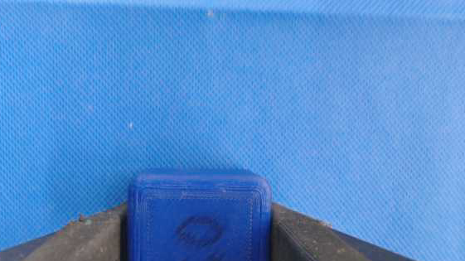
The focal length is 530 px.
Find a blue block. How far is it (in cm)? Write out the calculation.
Position in the image: (198, 224)
Edge pixels: (128, 246), (268, 246)
Span in pixels = 268 - 128 = 140 px
True span: about 3.6 cm
Depth = focal length * true span / span in pixels = 530 * 3.6 / 140 = 13.6 cm
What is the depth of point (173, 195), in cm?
13.4
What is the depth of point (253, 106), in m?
0.174
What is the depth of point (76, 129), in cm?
17.3
